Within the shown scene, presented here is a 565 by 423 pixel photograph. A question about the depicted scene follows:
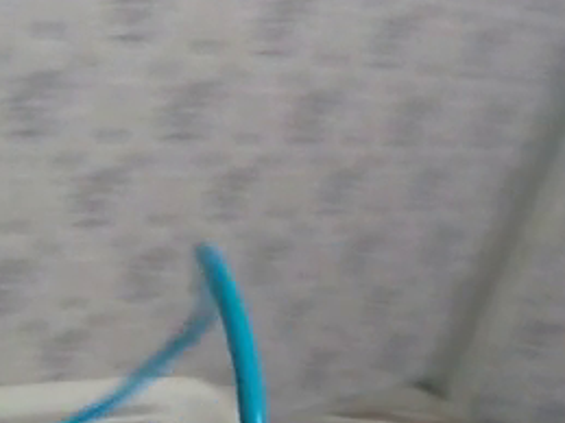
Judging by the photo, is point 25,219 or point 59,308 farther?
point 59,308

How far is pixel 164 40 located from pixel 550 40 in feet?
1.369

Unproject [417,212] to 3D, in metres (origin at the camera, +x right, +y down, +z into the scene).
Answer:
(0.126, 0.002, 0.815)

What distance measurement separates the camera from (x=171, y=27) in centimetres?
55.1

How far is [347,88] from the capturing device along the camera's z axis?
0.679 meters

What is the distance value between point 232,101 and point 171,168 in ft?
0.211

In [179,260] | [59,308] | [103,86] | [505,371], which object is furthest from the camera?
[505,371]

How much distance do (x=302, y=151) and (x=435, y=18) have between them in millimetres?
151

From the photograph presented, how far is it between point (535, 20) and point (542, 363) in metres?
0.348

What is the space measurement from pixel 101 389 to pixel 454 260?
443 millimetres

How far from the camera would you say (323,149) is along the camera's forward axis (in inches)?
27.31

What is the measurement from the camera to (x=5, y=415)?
0.542 metres

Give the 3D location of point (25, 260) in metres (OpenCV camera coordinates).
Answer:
(-0.172, 0.033, 0.561)

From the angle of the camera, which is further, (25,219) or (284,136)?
(284,136)

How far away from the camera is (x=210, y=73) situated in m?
0.587

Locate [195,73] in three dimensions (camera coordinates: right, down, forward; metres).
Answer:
(-0.059, -0.092, 0.579)

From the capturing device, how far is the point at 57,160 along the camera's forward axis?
0.543 metres

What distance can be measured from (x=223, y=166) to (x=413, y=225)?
25.6 cm

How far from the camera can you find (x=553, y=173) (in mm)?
875

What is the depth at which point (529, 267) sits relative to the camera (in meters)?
0.908

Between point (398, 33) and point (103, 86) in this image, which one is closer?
point (103, 86)

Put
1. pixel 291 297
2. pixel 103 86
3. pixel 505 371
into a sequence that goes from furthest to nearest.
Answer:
1. pixel 505 371
2. pixel 291 297
3. pixel 103 86

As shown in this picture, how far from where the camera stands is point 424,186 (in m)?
0.803
